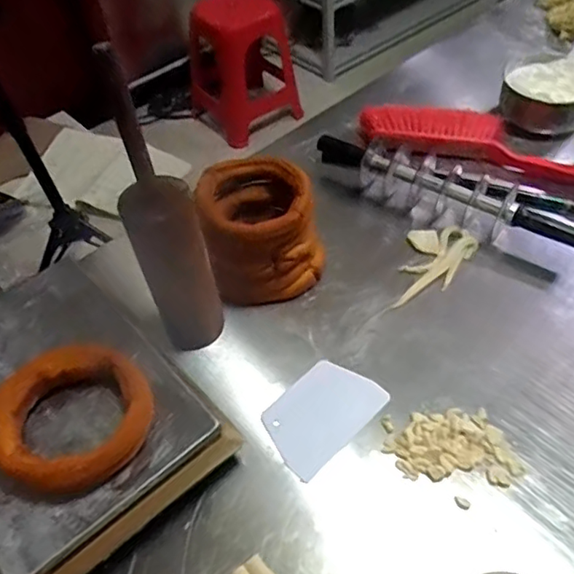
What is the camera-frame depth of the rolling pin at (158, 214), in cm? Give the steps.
Opposite edges: (100, 43), (203, 347)
Physical span across the line of sight: about 37.8 cm
Apparent span = sqrt((203 - 100)^2 + (347 - 43)^2) = 321 px
Focal length: about 570 px
Depth = focal length * physical span / apparent span = 570 * 37.8 / 321 = 67.1 cm
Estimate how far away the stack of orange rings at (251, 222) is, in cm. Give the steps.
Opposite edges: (246, 159), (274, 303)
Physical span across the line of sight: about 21.3 cm
Apparent span = sqrt((274 - 246)^2 + (303 - 159)^2) = 147 px
Depth = focal length * physical span / apparent span = 570 * 21.3 / 147 = 82.6 cm
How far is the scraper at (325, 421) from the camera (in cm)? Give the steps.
Opposite edges: (285, 465), (372, 380)
Physical span across the line of sight: about 15.0 cm
Apparent span = sqrt((372 - 285)^2 + (465 - 380)^2) = 122 px
Depth = focal length * physical span / apparent span = 570 * 15.0 / 122 = 70.1 cm
